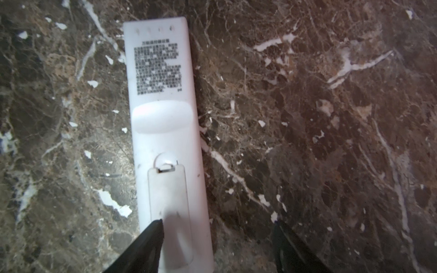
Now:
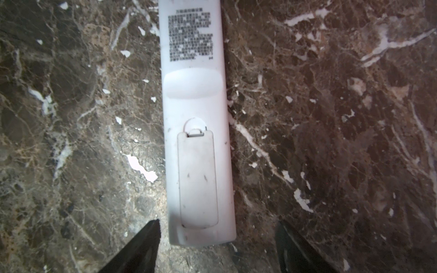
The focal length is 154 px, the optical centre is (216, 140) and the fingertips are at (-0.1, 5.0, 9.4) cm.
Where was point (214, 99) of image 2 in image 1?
[184, 132]
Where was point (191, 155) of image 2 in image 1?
[162, 192]
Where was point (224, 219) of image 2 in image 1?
[200, 255]
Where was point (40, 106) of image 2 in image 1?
out of view
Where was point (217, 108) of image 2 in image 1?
[187, 141]
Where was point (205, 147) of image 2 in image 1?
[176, 182]
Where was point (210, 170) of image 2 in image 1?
[183, 205]
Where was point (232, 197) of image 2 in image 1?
[208, 229]
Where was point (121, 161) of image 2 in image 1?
[92, 197]
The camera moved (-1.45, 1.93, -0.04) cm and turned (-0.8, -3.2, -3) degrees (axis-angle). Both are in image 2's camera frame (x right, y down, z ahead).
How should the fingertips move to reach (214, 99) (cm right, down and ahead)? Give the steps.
Same point in image 1: (184, 132)
Lens distortion: small, but non-square pixels can throw off triangulation
Depth by eye ≈ 11.0 cm
Right of the camera ≈ -0.2 cm
Down from the camera ≈ -2.7 cm
Offset = (right, down, depth) - fingertips = (-0.2, -2.7, 11.0) - (-0.1, 5.0, 9.4) = (-0.1, -7.7, 1.6) cm
Between the fingers? no
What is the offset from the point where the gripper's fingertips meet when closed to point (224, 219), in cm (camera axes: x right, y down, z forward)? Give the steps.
Same point in image 1: (200, 255)
Lens distortion: small
Without the rotation = (200, 255) rotated by (0.8, 3.2, 3) degrees = (203, 250)
Disparity in y = 250 - 219 = 31 px
Pixels from centre = 250 - 140 = 110 px
Depth = (focal length · move down - pixels from centre · move ahead) / disparity = (154 · 1.93 - 110 · (-0.04)) / 31 = (297.22 - (-4.4)) / 31 = 301.62 / 31 = 9.7 cm
Right of the camera ≈ 0.5 cm
Down from the camera ≈ 4.7 cm
Offset = (right, down, depth) - fingertips = (0.5, 4.7, 9.7) - (-0.1, 5.0, 9.4) = (0.6, -0.3, 0.3) cm
Between the fingers? yes
